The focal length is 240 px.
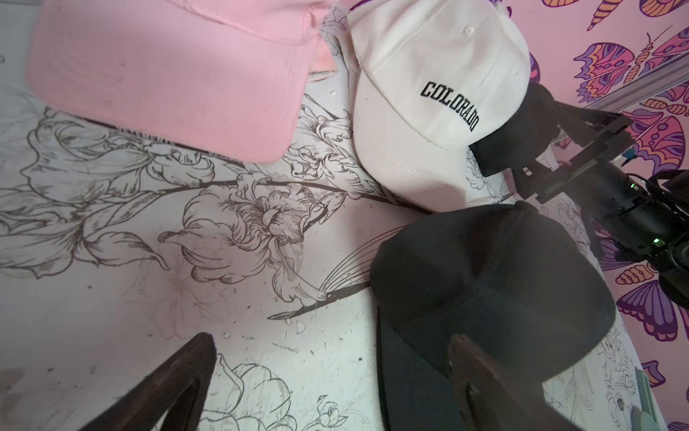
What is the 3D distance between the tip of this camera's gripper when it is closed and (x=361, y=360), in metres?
0.107

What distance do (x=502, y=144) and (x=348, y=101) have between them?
0.258m

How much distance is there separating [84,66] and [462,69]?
28.2cm

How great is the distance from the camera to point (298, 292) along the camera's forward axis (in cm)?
17.6

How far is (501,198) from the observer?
388 mm

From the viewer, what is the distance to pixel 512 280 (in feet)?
0.475

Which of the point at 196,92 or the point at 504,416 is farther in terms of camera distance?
the point at 196,92

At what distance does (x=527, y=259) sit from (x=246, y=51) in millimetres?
216

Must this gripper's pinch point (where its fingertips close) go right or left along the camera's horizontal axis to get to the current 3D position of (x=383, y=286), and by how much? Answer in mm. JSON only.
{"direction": "right", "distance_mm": 37}

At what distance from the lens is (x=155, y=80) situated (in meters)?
0.127

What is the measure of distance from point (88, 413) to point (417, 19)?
356 millimetres

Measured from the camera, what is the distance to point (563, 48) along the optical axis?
450 millimetres

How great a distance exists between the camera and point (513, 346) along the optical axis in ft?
0.480

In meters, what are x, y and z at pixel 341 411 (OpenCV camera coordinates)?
(0.006, 0.128, 0.165)

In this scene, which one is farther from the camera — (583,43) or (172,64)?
(583,43)

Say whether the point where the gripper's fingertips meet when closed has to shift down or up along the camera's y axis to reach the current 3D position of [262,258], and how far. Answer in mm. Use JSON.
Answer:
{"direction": "up", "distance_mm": 19}

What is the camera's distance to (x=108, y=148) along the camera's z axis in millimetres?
147

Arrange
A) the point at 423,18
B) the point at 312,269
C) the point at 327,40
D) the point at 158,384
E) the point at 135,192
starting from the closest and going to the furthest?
the point at 158,384
the point at 135,192
the point at 312,269
the point at 423,18
the point at 327,40

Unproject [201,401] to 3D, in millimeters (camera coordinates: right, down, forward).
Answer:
(-45, 62, 83)

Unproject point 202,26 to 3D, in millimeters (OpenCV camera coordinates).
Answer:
(-76, -101, 141)

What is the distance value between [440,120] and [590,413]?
40.7 centimetres

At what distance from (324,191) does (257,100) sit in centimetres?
8.8

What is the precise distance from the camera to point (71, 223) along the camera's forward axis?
0.419ft

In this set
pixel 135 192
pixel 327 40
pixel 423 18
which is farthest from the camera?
pixel 327 40

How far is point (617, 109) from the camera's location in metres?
0.552

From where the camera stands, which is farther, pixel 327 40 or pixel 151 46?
pixel 327 40

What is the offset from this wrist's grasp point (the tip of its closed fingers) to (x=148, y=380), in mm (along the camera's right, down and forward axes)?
(-50, -7, -29)
